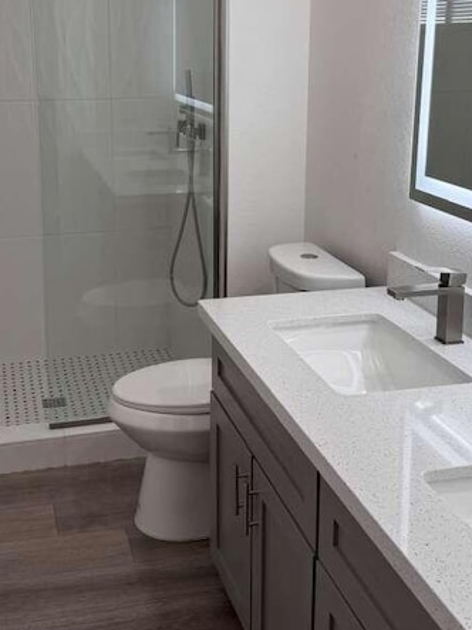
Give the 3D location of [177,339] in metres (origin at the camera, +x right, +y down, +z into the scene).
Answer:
(-0.24, 0.09, 3.45)

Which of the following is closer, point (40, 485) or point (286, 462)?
point (286, 462)

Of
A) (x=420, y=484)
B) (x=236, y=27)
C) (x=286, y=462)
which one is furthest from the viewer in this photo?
(x=236, y=27)

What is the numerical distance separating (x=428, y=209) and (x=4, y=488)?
190 centimetres

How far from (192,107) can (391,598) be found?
2142mm

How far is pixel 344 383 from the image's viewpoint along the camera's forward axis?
229cm

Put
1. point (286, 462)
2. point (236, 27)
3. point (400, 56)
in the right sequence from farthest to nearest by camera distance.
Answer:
point (236, 27), point (400, 56), point (286, 462)

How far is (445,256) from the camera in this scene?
7.53 feet

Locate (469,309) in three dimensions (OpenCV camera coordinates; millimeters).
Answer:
(584, -19, 2196)

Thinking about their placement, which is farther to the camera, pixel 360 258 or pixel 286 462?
pixel 360 258

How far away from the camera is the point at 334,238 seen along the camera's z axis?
2.96m

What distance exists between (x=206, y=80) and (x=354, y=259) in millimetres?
884

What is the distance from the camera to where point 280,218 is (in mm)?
3210

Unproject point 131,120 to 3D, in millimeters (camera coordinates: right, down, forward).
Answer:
(-398, -743, 3194)

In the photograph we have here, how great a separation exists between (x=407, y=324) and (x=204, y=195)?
1.18 meters

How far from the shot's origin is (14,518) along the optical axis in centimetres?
307

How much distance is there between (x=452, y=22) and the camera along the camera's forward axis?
6.97 ft

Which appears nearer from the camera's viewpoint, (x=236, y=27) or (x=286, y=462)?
(x=286, y=462)

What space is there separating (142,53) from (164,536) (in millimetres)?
1723

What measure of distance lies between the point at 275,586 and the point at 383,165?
4.05 ft

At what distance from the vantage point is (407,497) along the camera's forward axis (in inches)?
58.3

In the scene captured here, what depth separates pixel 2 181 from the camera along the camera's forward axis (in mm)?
3839

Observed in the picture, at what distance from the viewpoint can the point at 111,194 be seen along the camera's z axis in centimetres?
329
